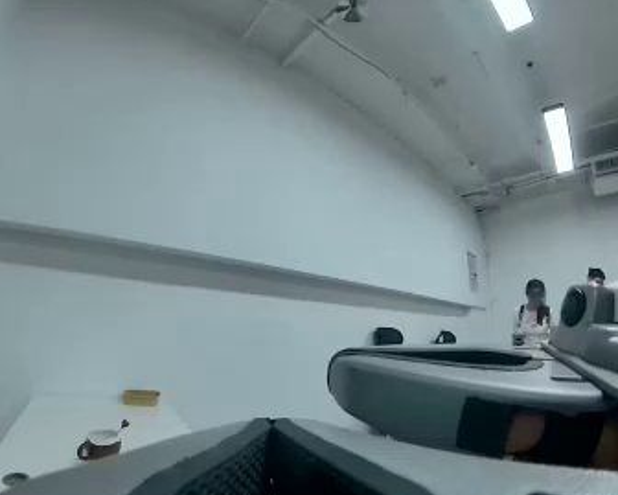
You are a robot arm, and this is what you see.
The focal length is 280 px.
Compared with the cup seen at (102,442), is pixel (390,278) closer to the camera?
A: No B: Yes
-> A: No
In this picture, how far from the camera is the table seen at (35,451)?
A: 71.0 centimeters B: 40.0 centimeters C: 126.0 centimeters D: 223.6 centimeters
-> B: 40.0 centimeters
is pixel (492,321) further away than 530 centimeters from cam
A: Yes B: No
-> B: No
